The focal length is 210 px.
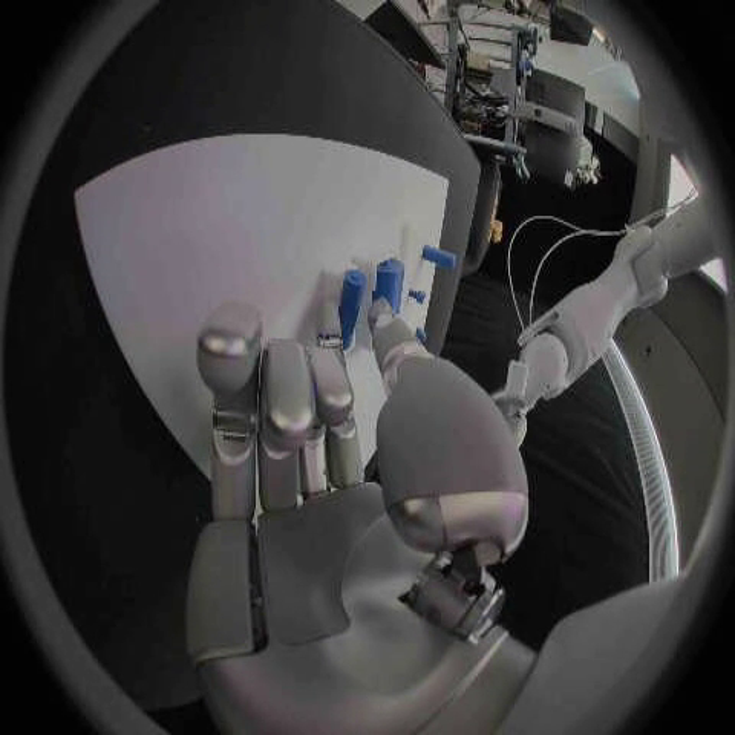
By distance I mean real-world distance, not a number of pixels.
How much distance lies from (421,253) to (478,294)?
2283mm

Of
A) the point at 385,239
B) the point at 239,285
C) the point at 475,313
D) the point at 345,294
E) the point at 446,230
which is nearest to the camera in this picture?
the point at 239,285

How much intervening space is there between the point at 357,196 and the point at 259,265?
0.263ft

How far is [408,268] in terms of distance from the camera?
0.218 meters

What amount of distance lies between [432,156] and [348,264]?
0.590ft

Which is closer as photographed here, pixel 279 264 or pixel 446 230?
pixel 279 264

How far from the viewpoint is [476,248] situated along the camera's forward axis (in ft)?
3.964

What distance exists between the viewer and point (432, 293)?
369 millimetres

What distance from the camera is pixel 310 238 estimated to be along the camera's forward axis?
0.109 meters

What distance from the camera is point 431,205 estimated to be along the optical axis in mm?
219

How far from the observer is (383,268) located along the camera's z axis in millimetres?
154

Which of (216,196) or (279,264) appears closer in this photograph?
(216,196)

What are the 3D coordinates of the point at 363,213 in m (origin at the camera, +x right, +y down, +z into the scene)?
(0.002, -0.090, 0.136)

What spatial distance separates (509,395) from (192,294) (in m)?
0.376

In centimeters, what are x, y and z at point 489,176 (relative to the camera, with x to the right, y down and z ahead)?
(81.5, -97.1, 95.4)

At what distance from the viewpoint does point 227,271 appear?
0.260ft

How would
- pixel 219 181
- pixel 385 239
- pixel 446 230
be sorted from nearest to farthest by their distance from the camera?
1. pixel 219 181
2. pixel 385 239
3. pixel 446 230

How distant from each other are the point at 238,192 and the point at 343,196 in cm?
6.9

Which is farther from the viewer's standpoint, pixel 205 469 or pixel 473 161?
pixel 473 161

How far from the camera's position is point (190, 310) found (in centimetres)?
7.1

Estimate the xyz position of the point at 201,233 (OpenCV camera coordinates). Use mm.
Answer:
(-67, -44, 64)

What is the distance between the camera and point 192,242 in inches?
2.43

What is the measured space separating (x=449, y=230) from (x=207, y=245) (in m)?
0.388
